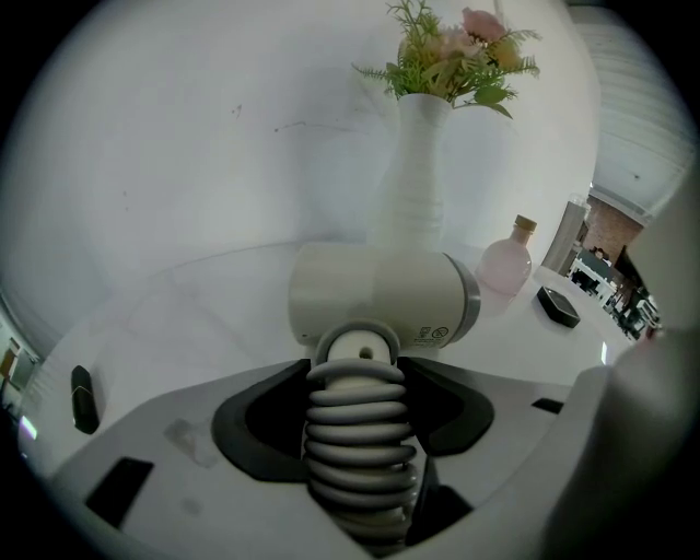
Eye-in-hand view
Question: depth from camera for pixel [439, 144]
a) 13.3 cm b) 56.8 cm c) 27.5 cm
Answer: a) 13.3 cm

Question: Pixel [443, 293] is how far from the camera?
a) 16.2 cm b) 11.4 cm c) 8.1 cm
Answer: c) 8.1 cm

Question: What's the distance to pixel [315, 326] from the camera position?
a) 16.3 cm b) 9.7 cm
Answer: b) 9.7 cm

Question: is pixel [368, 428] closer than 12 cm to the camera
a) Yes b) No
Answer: a) Yes

